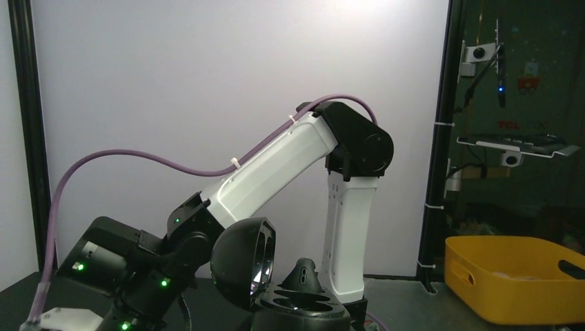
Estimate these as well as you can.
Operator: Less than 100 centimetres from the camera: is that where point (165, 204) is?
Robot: Yes
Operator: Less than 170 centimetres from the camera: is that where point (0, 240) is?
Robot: Yes
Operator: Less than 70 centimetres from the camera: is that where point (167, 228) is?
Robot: Yes
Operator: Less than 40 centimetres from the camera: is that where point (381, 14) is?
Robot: No
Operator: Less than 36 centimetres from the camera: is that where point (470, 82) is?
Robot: No
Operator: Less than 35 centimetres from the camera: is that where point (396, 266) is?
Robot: No
